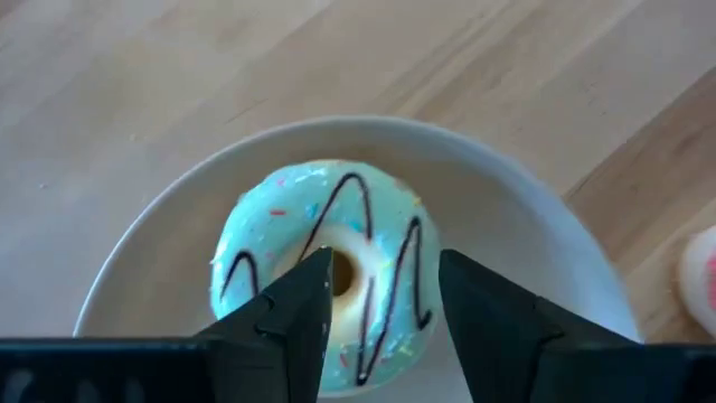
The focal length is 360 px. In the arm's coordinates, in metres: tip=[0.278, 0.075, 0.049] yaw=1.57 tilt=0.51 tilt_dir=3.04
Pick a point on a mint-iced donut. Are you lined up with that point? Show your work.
Mint-iced donut: at (389, 251)
Spot straight below the gripper: (390, 267)
Error right in the image ≈ 0.001 m
Error up in the image ≈ 0.005 m
Image right, in the arm's axes = (cos(yaw), sin(yaw)) = (cos(1.57), sin(1.57)) = (0.001, 1.000)
Image up, in the arm's axes = (-sin(yaw), cos(yaw)) = (-1.000, 0.001)
Move = error right × image right + error up × image up = 0.001 × (0.001, 1.000) + 0.005 × (-1.000, 0.001) = (-0.005, 0.001) m
Target = tip + move = (0.278, 0.075) + (-0.005, 0.001) = (0.273, 0.076) m
Length of the move = √((-0.005)² + 0.001²) = 0.005 m
Lined up (within 0.02 m)? 0.005 < 0.02, so yes
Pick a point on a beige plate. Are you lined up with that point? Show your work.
Beige plate: at (526, 224)
Spot straight below the gripper: (390, 267)
Error right in the image ≈ 0.063 m
Error up in the image ≈ 0.017 m
Image right, in the arm's axes = (cos(yaw), sin(yaw)) = (cos(1.57), sin(1.57)) = (0.001, 1.000)
Image up, in the arm's axes = (-sin(yaw), cos(yaw)) = (-1.000, 0.001)
Move = error right × image right + error up × image up = 0.063 × (0.001, 1.000) + 0.017 × (-1.000, 0.001) = (-0.017, 0.063) m
Target = tip + move = (0.278, 0.075) + (-0.017, 0.063) = (0.261, 0.138) m
Length of the move = √((-0.017)² + 0.063²) = 0.065 m
Lined up (within 0.02 m)? 0.065 ≥ 0.02, so no
